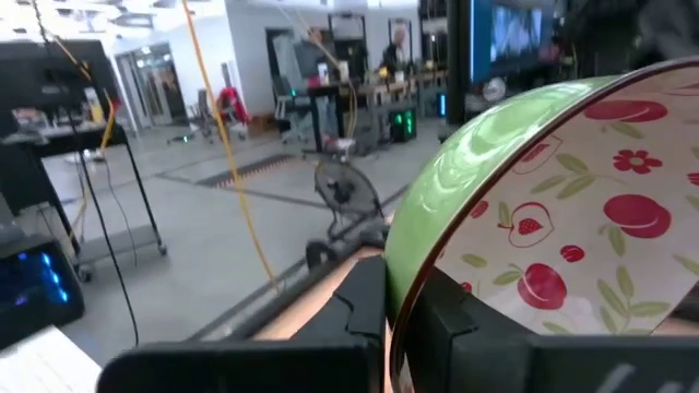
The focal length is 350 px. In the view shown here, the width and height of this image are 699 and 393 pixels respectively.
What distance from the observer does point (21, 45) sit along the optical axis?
6.865 ft

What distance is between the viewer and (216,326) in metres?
1.89

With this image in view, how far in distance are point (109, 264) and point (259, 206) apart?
132.0 cm

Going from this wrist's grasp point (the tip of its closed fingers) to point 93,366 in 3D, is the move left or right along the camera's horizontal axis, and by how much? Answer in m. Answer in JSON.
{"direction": "left", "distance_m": 0.199}

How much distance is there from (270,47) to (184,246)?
402.6 centimetres

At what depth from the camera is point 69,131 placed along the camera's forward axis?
2266mm

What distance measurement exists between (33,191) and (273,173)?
2569mm

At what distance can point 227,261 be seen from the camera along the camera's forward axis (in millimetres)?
2552

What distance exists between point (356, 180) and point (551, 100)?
8.100ft

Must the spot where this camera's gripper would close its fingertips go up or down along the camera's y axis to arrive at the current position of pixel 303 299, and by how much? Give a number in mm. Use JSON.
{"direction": "down", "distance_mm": 137}

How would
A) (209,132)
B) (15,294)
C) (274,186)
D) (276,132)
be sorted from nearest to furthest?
(15,294)
(274,186)
(209,132)
(276,132)

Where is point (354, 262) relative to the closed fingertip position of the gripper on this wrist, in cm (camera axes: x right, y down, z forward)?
(-0.7, 9.3, 52.4)

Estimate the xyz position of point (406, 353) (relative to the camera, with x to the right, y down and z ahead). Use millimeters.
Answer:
(14, 38, 88)

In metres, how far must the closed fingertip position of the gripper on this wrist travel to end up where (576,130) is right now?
0.08

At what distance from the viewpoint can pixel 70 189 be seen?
9.678ft

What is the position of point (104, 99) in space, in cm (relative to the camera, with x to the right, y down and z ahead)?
(-162.1, -65.4, 228.5)

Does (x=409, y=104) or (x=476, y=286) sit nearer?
(x=476, y=286)

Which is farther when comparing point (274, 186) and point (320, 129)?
point (320, 129)

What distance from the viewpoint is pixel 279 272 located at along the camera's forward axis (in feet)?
7.70

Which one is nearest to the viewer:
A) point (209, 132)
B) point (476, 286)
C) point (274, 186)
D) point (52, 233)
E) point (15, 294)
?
point (476, 286)

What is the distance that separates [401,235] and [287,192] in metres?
3.77

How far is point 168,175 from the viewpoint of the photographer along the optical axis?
4907 mm

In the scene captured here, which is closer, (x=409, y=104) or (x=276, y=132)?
(x=409, y=104)

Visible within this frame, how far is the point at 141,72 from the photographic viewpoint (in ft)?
15.79

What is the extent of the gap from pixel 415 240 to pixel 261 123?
6.23 m

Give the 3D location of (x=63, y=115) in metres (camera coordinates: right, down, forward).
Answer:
(-1.850, -0.543, 2.241)

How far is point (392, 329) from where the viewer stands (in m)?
0.09
